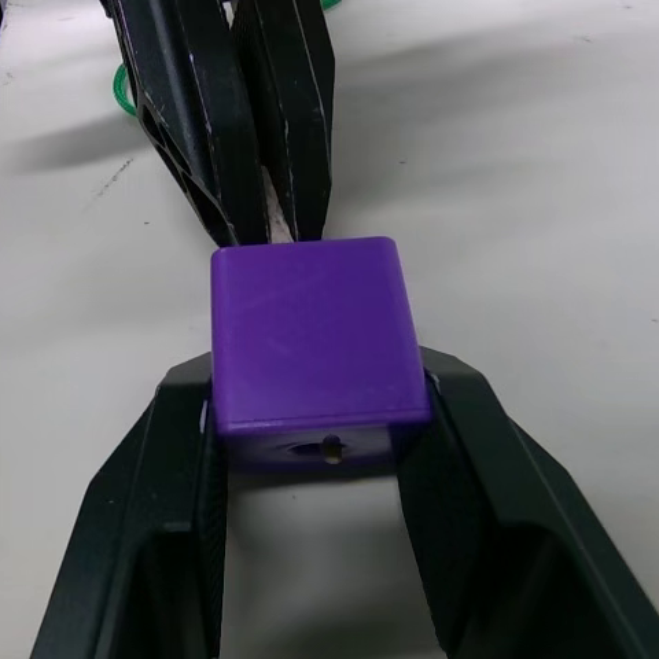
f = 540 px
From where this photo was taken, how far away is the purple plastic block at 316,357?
I'd say 7.3 centimetres.
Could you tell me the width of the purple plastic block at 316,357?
Best guess: 2.8 centimetres.
